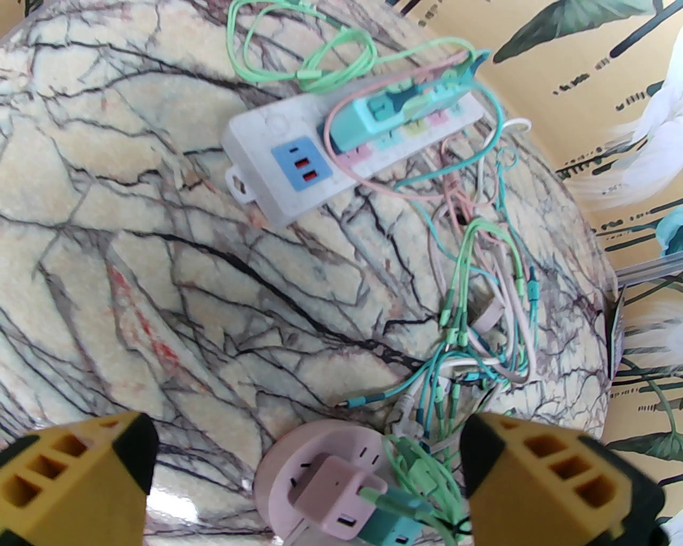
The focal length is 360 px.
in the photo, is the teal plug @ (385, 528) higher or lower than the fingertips Lower
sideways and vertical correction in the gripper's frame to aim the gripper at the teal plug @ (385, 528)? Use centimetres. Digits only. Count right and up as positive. +4.7, -12.0
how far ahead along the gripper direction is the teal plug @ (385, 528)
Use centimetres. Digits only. 0.6
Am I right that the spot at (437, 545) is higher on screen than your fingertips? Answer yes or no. No
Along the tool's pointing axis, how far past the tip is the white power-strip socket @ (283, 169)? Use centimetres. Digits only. 16.1
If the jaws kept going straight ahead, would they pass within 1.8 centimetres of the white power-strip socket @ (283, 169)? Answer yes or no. No
